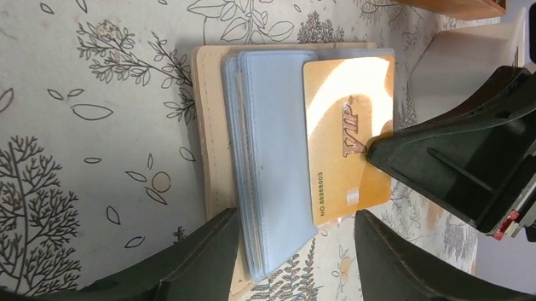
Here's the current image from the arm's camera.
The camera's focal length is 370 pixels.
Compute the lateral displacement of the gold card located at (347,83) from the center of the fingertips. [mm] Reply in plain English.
Measured left/right from the fingertips, the gold card located at (347,83) sits 24 mm right.
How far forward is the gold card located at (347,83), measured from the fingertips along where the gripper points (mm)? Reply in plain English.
For the fingertips to be even with the gold card located at (347,83), the arm must advance 70 mm.
